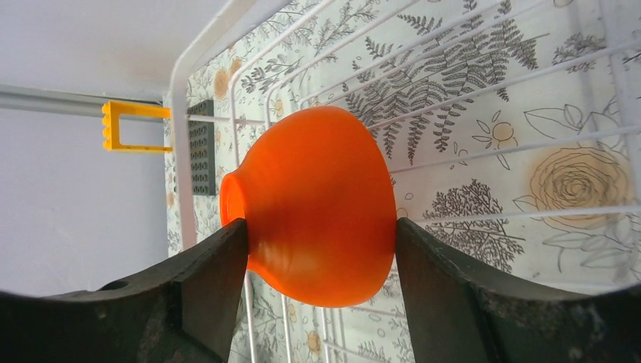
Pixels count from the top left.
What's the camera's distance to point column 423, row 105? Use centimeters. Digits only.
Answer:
21.1
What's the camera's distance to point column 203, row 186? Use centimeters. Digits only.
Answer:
45.2
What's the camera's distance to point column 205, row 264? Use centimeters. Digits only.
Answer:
9.2
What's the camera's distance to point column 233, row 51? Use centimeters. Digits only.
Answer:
39.3
